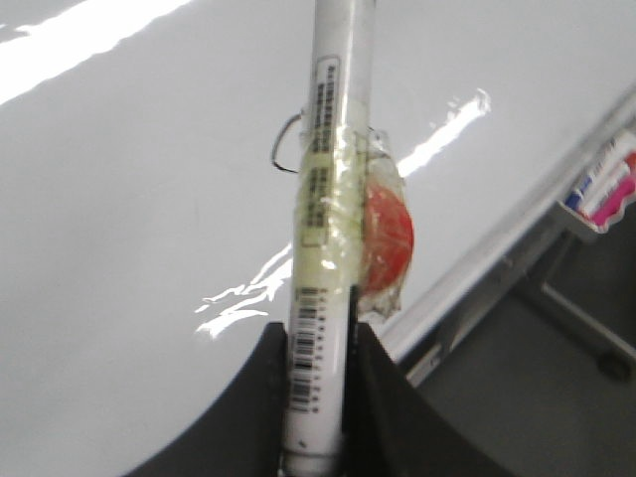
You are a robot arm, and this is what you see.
<question>Judging by depth only, is the spot at pixel x=537, y=50 nearer to the viewer than the spot at pixel x=479, y=367?</question>
<answer>Yes.</answer>
<question>What distance is there between the spot at pixel x=359, y=247 and the spot at pixel x=479, y=367?</question>
<answer>1.187 m.</answer>
<question>The spot at pixel x=544, y=359 — depth?</question>
<answer>1.190 m.</answer>
<question>What's the range from the camera to the spot at pixel x=359, y=247?</question>
<answer>0.104 m.</answer>
<question>Tell me the distance from the viewpoint to the spot at pixel x=350, y=69.</question>
<answer>0.108 m.</answer>
<question>If I'm looking through this camera, how far away is the spot at pixel x=271, y=237?</question>
<answer>0.286 m.</answer>
<question>What's the depth of the spot at pixel x=238, y=204 in this frame?</question>
<answer>0.280 m.</answer>
<question>What's the length of the vector from the spot at pixel x=271, y=237 to the spot at pixel x=544, y=359?</question>
<answer>1.117 m.</answer>
